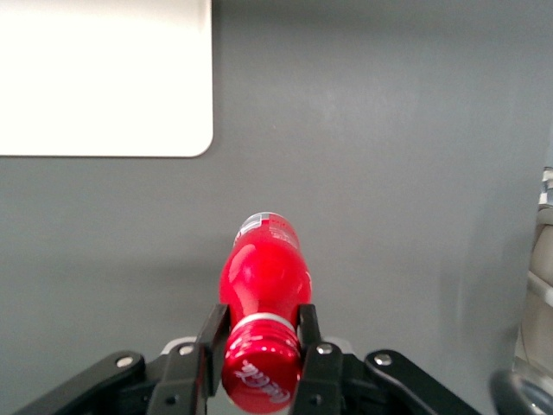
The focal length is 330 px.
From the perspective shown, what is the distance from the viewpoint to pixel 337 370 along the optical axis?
9.7 cm

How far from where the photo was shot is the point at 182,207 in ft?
1.58

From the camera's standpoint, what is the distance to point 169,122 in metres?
0.46

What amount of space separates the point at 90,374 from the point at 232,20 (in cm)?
47.0

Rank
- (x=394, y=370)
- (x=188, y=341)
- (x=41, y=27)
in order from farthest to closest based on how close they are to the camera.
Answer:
(x=41, y=27)
(x=188, y=341)
(x=394, y=370)

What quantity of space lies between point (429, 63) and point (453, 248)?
27.9 centimetres

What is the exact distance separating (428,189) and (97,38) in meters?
0.52

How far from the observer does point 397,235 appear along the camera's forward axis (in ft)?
1.66

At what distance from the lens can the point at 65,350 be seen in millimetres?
496

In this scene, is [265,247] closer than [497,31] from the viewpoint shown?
Yes

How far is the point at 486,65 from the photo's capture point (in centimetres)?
48.2

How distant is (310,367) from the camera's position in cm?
9.8

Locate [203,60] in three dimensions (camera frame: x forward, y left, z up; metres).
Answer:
(0.457, 0.106, 0.203)

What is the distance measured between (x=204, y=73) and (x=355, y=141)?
0.23m

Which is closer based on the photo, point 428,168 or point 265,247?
point 265,247

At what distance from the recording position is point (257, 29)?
45.7 cm

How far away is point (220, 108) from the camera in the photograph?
46.8 cm

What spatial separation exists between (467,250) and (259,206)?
331 mm

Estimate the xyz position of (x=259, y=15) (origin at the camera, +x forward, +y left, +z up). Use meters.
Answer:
(0.455, 0.029, 0.264)

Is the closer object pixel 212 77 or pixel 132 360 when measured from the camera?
pixel 132 360

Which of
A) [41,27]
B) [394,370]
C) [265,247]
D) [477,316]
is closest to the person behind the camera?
[394,370]

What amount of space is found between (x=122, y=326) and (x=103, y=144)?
0.27 m

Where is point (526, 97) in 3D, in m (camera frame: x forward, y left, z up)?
(0.491, -0.367, 0.165)
